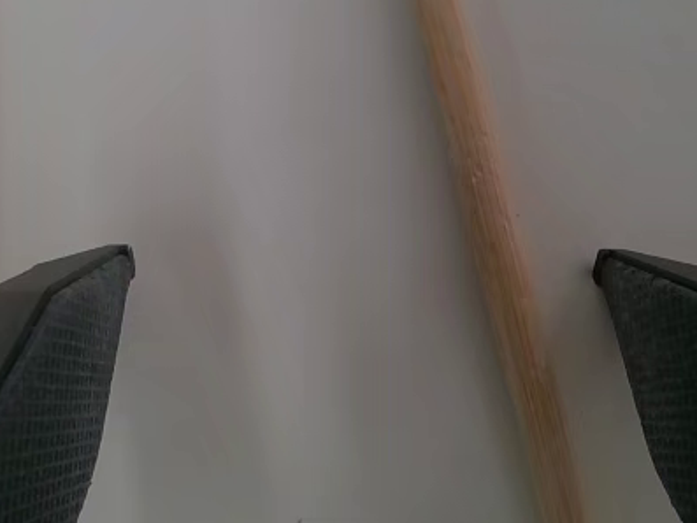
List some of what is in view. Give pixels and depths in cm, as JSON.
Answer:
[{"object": "pale smooth desk", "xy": [218, 144], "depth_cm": 11.2}]

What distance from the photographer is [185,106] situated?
113 millimetres

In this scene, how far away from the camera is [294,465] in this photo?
4.08 inches

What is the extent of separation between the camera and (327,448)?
0.104 m

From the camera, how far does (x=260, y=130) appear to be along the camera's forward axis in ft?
0.365

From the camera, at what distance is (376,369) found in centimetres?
10.5

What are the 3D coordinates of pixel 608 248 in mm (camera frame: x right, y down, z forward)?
(36, -2, 100)

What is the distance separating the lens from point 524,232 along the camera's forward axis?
105mm

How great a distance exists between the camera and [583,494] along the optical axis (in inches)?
3.92

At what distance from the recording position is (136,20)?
0.382 ft

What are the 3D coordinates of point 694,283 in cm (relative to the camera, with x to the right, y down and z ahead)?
(4.0, 0.2, 8.2)

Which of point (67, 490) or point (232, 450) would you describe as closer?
point (67, 490)

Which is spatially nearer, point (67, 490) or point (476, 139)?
point (67, 490)

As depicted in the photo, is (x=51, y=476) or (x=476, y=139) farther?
(x=476, y=139)

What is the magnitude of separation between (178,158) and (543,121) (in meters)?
0.058

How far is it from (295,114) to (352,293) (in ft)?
0.100

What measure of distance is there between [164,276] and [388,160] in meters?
0.040

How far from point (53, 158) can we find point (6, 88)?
1.7 cm
